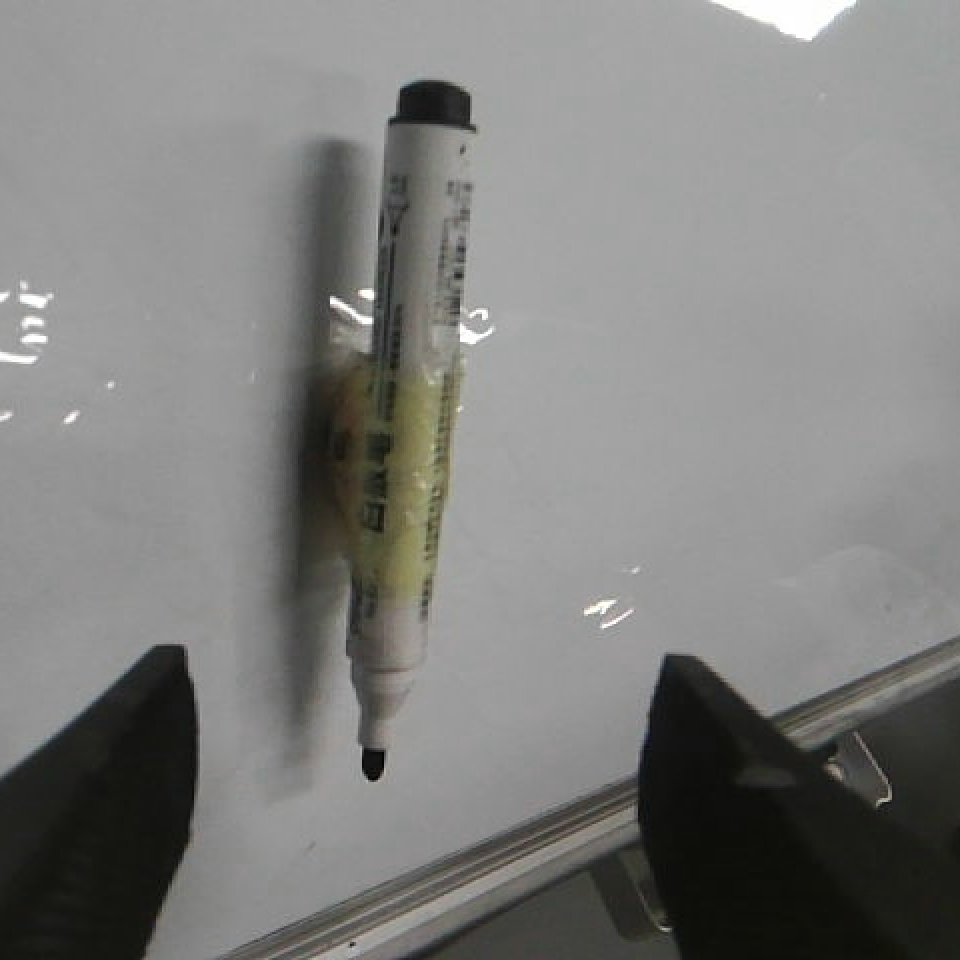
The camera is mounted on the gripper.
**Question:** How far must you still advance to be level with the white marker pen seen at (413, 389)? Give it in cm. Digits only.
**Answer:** 6.1

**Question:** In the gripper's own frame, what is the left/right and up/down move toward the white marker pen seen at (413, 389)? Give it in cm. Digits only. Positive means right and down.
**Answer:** -0.2, -2.2

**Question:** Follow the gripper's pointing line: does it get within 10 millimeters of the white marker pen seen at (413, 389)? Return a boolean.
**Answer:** false

